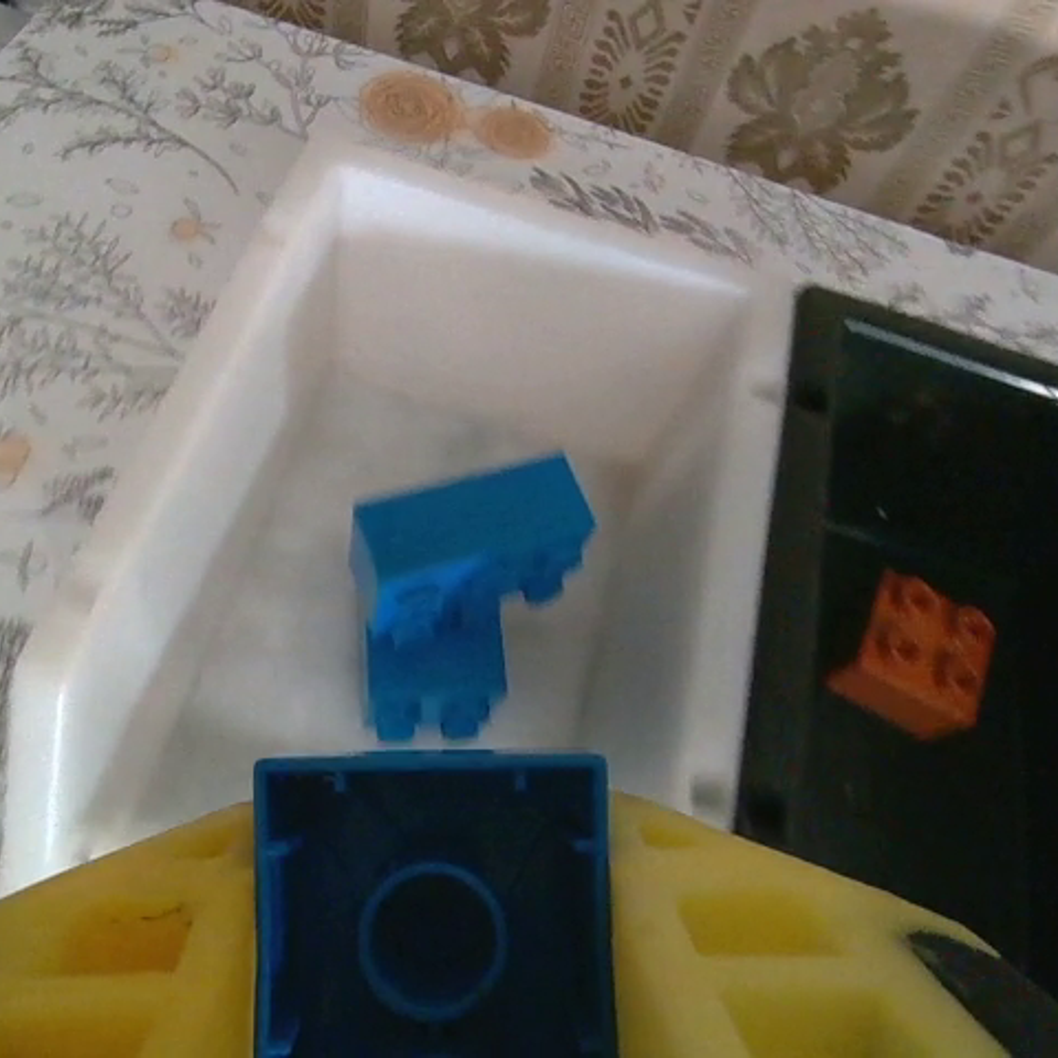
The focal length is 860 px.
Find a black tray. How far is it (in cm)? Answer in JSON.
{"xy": [1008, 508], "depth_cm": 22.8}
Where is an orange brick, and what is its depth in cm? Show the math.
Position in the image: (909, 651)
Opposite edges: (890, 721), (953, 602)
Size in the image = √((953 - 890)² + (721 - 602)²) = 135 px
Real size ≈ 3.6 cm
Depth = focal length × real size / size in the image = 860 × 3.6 / 135 = 22.9 cm
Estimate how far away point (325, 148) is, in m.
0.20
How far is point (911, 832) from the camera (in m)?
0.22
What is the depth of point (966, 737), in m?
0.23
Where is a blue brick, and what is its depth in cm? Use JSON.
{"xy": [430, 880], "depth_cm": 7.0}
